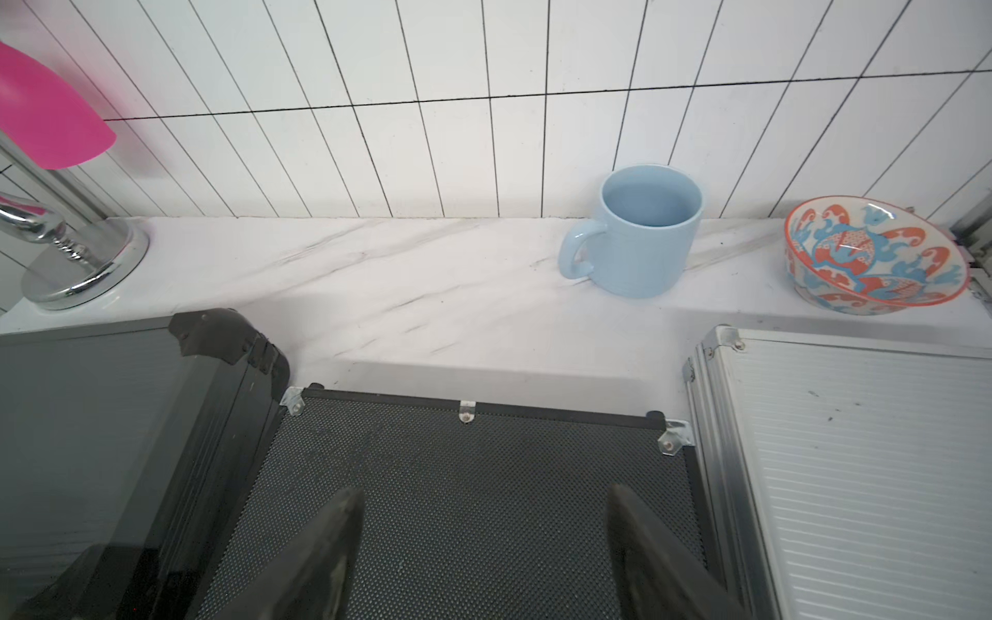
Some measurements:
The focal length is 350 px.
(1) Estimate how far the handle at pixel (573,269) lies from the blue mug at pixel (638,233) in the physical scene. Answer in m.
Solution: 0.07m
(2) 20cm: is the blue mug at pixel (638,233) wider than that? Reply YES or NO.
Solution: NO
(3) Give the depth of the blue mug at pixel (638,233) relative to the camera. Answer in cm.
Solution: 30cm
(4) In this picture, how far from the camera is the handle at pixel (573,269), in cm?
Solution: 36cm
